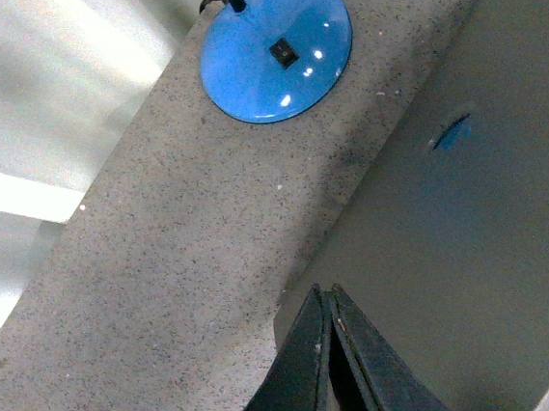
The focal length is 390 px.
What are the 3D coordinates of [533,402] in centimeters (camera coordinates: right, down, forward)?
(5.9, 4.5, 8.4)

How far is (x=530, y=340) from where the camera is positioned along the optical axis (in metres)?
0.093

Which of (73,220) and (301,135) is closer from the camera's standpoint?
(301,135)

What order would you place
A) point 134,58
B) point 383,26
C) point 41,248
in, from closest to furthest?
point 383,26 < point 134,58 < point 41,248

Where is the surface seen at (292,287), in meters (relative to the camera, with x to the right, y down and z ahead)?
(0.014, 0.062, 0.288)

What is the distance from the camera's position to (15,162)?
1.050ft

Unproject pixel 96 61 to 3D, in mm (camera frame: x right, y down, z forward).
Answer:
(-159, -128, 348)

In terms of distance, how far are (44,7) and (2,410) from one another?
36.1 centimetres

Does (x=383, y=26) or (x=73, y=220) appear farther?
(x=73, y=220)

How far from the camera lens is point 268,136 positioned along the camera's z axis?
33.0 cm

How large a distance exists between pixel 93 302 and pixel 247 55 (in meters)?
0.261

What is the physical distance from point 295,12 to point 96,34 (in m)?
0.166

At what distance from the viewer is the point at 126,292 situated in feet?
1.130

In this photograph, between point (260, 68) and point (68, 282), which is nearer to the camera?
point (260, 68)

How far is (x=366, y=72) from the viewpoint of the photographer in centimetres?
31.2

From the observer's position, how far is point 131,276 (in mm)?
347

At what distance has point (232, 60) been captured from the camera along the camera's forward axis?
1.101 ft

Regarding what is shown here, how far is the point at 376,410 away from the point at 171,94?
36.9 cm

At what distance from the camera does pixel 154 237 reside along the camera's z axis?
0.348 meters

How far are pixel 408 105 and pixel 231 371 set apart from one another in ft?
0.792

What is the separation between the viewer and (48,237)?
1.313ft

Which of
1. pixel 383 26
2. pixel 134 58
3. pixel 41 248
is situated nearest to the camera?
pixel 383 26

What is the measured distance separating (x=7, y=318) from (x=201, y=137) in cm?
27.1
